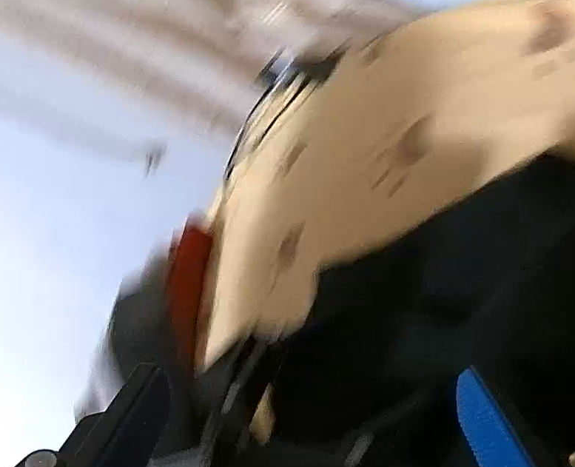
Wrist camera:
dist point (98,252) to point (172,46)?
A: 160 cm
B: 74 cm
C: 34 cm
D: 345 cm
B

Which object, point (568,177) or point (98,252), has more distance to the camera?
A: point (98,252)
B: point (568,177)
A

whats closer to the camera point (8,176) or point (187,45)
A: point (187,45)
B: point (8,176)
A

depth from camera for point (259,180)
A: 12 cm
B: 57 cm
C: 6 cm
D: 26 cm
B

